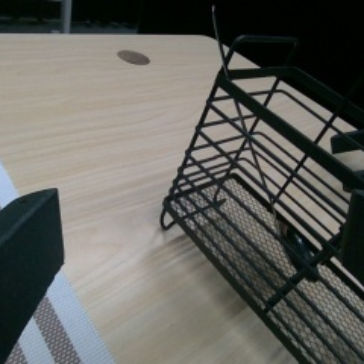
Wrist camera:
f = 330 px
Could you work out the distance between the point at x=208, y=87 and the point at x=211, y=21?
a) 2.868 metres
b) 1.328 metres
b
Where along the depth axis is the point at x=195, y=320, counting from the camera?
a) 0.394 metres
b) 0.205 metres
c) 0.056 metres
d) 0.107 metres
b
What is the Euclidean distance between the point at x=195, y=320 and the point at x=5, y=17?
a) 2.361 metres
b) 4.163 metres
a
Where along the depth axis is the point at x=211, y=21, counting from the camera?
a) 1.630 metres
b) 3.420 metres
a
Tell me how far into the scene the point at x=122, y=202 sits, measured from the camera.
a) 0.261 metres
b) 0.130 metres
a
